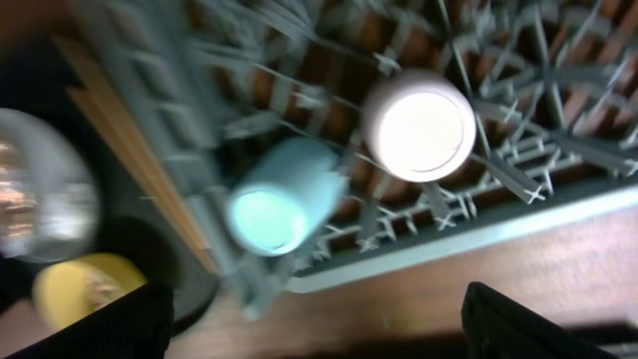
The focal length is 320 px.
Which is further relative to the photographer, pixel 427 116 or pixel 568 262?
pixel 568 262

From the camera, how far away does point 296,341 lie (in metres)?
0.383

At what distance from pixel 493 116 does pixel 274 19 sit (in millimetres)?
195

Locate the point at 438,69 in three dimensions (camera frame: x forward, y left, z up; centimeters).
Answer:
(26.0, -9.8, 8.8)

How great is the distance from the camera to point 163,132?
22.7 centimetres

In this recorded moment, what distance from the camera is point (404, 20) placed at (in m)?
0.250

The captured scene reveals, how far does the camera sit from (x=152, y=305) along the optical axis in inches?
3.28

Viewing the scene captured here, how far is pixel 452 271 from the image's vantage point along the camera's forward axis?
1.044ft

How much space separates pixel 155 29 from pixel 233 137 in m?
0.105

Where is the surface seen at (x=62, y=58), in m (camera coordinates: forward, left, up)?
(0.324, 0.257, 0.122)

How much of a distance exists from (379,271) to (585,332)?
0.684 feet

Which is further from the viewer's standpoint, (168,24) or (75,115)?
(75,115)

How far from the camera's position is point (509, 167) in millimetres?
259

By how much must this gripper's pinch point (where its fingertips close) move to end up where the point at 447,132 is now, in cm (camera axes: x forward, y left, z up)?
(8.4, -7.3, 6.1)

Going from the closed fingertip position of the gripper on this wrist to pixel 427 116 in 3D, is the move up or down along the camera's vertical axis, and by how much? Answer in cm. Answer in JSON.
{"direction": "up", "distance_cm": 6.9}

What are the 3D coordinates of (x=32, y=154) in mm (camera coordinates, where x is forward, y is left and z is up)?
(378, 334, 29)

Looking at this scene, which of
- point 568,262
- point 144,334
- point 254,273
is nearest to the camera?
point 144,334

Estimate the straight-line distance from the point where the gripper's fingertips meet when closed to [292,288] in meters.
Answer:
0.243

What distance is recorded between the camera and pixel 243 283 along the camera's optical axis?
257 mm

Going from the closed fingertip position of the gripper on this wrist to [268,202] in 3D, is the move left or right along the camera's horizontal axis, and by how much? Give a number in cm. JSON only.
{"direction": "left", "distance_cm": 3.1}

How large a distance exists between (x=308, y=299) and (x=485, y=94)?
27.0 cm

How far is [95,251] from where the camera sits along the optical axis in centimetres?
40.5

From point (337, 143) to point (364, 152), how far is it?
0.084 ft

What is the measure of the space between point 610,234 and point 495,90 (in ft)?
0.552

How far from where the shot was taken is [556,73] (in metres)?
0.237

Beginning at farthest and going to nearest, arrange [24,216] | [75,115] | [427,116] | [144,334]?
1. [24,216]
2. [75,115]
3. [427,116]
4. [144,334]

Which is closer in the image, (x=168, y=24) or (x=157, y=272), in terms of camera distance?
(x=168, y=24)
